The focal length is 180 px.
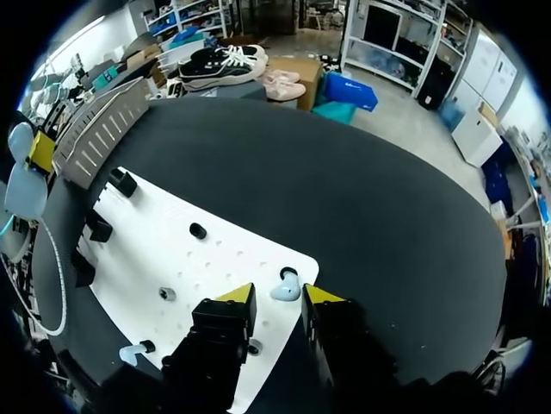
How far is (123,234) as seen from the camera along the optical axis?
14.3 cm

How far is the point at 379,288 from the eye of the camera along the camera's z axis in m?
0.129

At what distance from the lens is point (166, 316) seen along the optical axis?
11.4cm

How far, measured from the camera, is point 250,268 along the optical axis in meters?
0.132

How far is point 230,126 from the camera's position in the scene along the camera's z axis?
0.685 ft

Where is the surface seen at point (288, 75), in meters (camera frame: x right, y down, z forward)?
(0.042, -0.627, 0.630)

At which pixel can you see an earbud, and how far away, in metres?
[286, 285], 0.097 metres

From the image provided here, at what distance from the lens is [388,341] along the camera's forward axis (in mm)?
109

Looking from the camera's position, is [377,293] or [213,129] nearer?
[377,293]

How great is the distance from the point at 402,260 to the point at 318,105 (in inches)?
42.37

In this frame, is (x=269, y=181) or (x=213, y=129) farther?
(x=213, y=129)

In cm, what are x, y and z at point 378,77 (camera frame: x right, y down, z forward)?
(150.0, -211.1, 183.6)

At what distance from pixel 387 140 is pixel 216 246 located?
63.84 inches

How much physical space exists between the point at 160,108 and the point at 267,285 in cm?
37.2

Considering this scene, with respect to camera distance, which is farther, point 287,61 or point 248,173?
point 287,61

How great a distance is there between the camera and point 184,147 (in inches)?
7.77

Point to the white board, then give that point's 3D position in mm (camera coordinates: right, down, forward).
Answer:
[172, 250], at (-93, 30, 138)

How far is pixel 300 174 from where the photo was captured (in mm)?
174

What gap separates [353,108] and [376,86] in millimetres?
1499
